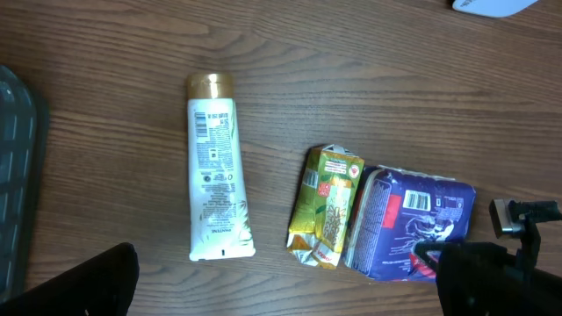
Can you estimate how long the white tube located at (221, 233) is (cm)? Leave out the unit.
20.9
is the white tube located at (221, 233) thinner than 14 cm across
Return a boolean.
true
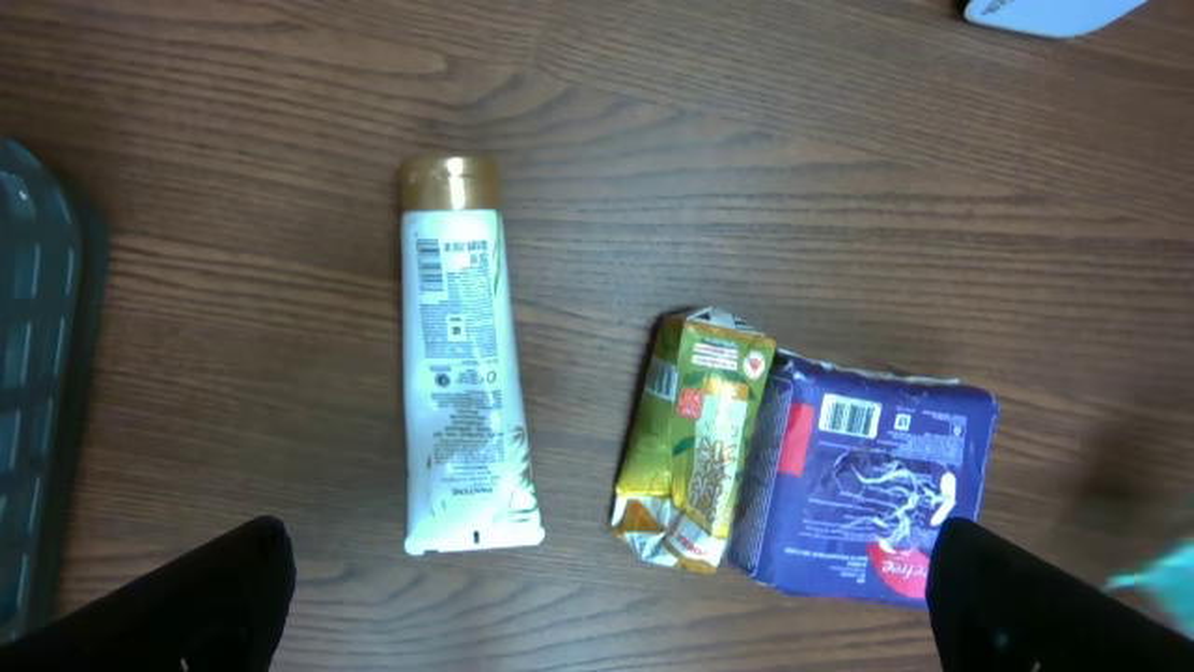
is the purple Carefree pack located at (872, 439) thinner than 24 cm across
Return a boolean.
true
